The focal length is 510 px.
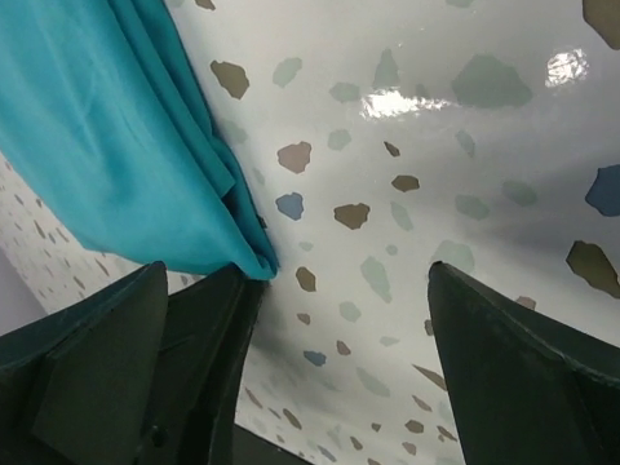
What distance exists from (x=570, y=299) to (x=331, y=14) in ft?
0.357

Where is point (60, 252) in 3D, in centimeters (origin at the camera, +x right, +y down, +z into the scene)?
(-25.5, 2.0, 51.4)

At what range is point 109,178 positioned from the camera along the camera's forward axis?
0.798 ft

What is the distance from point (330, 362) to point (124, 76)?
0.171m

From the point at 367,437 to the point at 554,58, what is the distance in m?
0.237

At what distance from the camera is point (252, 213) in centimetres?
23.0

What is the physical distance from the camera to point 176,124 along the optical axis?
7.78 inches

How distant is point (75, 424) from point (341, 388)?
0.206 metres

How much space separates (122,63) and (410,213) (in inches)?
4.56

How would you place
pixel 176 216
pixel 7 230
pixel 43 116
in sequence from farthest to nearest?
pixel 7 230, pixel 43 116, pixel 176 216

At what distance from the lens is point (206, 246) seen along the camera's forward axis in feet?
0.775

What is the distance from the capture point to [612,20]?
0.338 feet

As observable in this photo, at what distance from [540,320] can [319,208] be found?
0.113m

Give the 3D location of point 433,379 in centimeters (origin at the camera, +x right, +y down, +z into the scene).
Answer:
(5.2, 6.2, 21.9)

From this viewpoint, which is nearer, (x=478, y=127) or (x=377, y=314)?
(x=478, y=127)

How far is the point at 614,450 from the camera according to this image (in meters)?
0.063

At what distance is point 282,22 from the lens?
0.521ft

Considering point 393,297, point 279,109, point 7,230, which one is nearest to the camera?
point 279,109

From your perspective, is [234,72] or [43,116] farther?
[43,116]

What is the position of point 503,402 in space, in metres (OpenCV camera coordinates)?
(0.036, 0.032, 0.096)

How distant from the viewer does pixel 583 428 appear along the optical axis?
6.9 cm

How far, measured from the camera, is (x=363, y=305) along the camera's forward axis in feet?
0.723
